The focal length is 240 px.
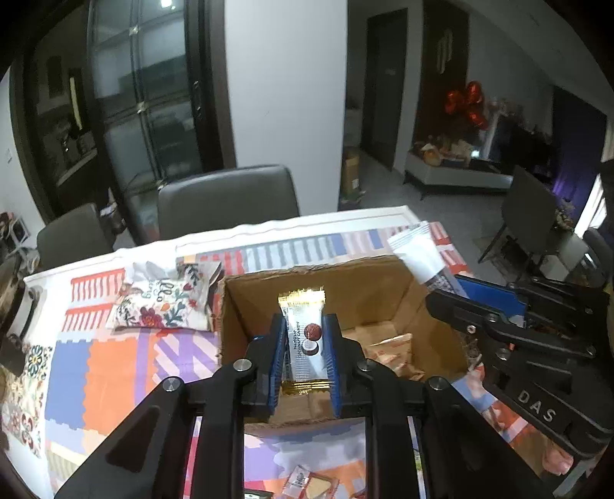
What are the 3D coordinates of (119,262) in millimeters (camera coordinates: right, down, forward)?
(-448, 3, 443)

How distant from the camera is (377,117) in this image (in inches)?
103.22

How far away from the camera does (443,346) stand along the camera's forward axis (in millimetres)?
225

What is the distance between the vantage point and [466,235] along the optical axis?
170.4 cm

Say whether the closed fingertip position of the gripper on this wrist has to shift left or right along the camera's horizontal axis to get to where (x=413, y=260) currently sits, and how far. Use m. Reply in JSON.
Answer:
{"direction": "right", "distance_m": 0.066}

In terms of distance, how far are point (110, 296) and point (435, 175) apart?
95.98 inches

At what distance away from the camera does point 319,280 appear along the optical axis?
252 millimetres

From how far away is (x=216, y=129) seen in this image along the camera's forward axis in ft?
3.368

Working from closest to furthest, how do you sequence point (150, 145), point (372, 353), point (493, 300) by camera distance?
point (493, 300), point (372, 353), point (150, 145)

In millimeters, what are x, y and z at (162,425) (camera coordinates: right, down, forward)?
(-40, 46, 45)

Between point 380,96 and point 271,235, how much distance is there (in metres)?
2.963

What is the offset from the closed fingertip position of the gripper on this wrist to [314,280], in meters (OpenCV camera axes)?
(0.011, -0.014, 0.120)

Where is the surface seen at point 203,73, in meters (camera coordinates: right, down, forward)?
(-0.508, -0.948, 0.827)

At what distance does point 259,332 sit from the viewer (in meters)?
0.307

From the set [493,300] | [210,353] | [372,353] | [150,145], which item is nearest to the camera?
[493,300]

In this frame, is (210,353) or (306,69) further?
(306,69)

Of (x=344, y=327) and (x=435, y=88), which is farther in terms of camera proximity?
(x=435, y=88)

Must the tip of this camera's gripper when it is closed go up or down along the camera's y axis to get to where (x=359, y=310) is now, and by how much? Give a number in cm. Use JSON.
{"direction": "down", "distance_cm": 3.3}

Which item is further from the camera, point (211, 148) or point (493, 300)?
point (211, 148)

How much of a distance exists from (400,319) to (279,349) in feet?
0.933

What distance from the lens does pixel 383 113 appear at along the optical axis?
2437mm

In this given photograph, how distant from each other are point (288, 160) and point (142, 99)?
93.8 centimetres

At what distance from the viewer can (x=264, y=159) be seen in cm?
118.4

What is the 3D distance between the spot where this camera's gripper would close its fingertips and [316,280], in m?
0.122

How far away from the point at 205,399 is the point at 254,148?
1.264 m

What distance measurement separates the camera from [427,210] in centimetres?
196.4

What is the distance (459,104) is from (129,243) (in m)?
3.416
